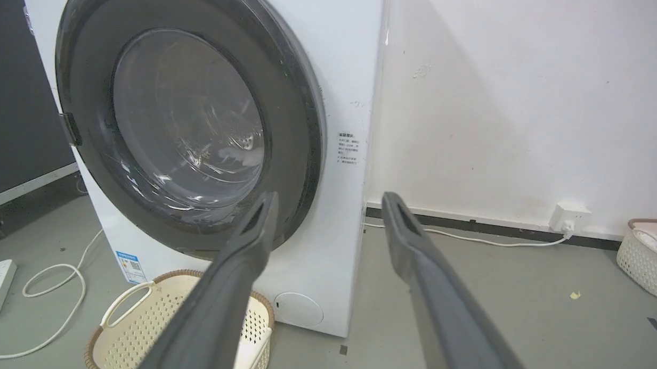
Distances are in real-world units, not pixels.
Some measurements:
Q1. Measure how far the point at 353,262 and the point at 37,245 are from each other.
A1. Approx. 1138 millimetres.

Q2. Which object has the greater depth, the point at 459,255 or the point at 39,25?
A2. The point at 459,255.

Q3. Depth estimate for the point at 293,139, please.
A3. Approx. 362 millimetres.

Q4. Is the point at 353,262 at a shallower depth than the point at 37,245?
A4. Yes.

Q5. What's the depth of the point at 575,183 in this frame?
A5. Approx. 854 millimetres.

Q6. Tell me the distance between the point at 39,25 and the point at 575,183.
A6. Approx. 1426 millimetres.

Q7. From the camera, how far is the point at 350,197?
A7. Approx. 420 millimetres.

